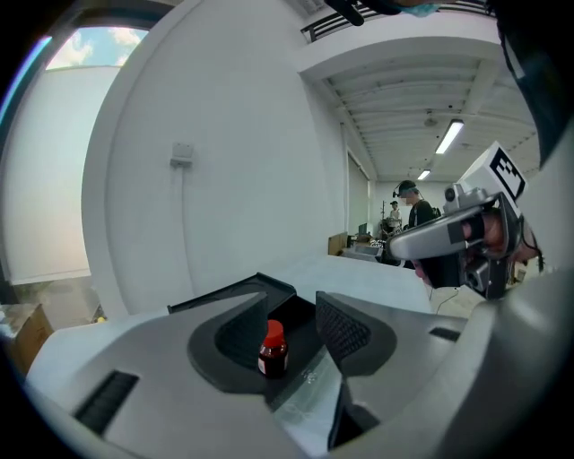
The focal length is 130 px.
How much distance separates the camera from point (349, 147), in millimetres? about 2558 millimetres
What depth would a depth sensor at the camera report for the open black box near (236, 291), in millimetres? about 297 millimetres
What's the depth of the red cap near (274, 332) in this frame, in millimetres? about 146 millimetres
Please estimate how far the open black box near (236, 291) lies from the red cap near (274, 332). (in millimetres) about 187 millimetres
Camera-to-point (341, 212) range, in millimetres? about 1779 millimetres
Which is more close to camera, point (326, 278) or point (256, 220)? point (326, 278)
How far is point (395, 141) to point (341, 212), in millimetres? about 2409 millimetres
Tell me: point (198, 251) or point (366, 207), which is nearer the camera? point (198, 251)
